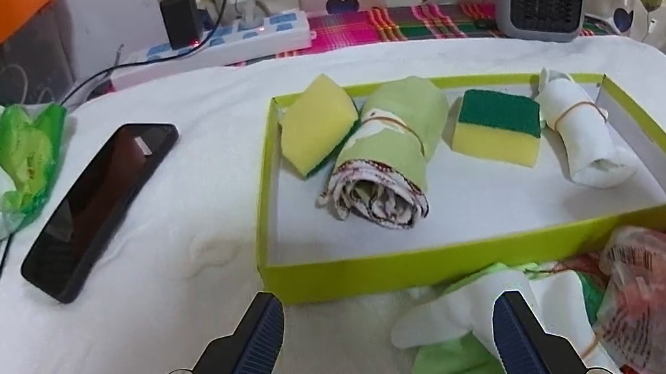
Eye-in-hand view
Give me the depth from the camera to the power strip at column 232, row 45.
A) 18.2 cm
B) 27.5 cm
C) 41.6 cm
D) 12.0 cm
C
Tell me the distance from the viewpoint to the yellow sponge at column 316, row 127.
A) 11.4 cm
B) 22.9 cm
B
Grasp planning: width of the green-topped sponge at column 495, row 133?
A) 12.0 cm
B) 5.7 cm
B
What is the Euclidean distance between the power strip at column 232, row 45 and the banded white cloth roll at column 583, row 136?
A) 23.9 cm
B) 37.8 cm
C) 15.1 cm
B
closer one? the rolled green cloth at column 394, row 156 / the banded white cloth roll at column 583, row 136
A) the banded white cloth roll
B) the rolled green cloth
B
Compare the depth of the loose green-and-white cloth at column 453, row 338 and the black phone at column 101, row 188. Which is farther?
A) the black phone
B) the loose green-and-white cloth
A
